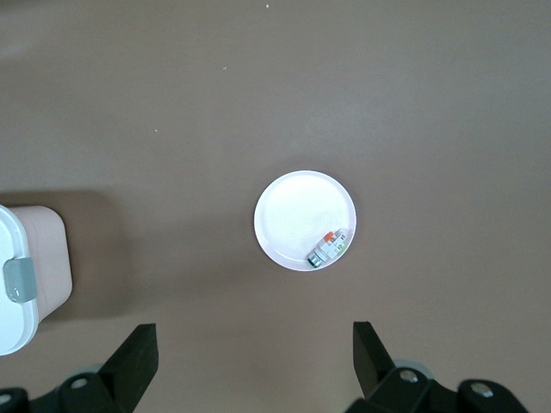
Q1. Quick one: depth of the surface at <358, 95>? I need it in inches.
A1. Roughly 23.2 inches.

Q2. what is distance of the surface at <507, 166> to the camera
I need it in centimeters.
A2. Roughly 59.9 centimeters.

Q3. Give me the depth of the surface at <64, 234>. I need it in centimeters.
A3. Roughly 62.0 centimeters.

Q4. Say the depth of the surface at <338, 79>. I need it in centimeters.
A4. Roughly 58.7 centimeters.

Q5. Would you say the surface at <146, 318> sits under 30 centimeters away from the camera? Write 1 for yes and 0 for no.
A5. 0

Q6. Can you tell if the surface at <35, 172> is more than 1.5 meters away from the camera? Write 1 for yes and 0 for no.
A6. 0

